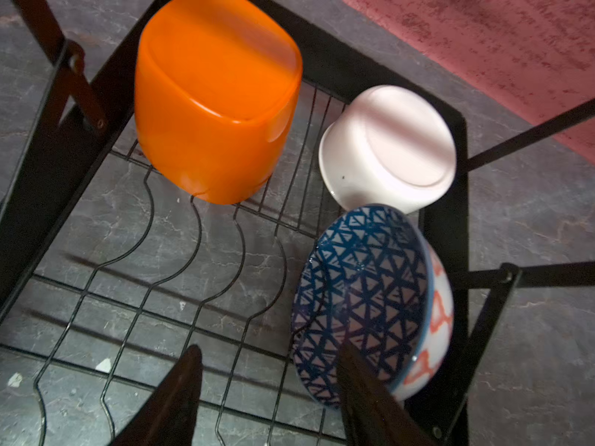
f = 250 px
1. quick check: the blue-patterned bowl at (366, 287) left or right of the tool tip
right
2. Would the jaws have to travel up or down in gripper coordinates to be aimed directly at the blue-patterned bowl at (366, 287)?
down
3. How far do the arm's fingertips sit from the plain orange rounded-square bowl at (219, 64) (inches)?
5.4 inches
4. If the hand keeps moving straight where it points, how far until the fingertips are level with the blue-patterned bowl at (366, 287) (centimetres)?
9.3 centimetres
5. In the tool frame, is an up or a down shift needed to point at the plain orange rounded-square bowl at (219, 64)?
up
